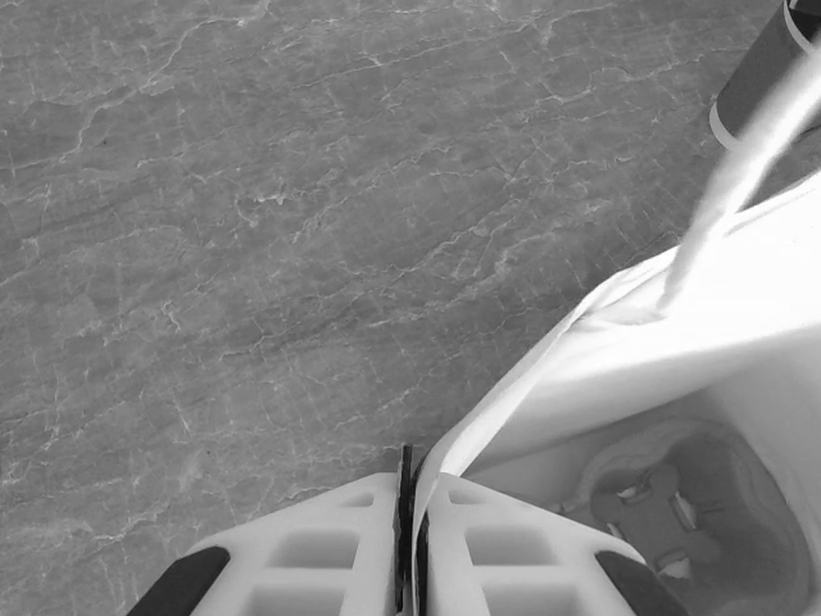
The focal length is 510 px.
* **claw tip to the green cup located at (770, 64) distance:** 36.3 centimetres
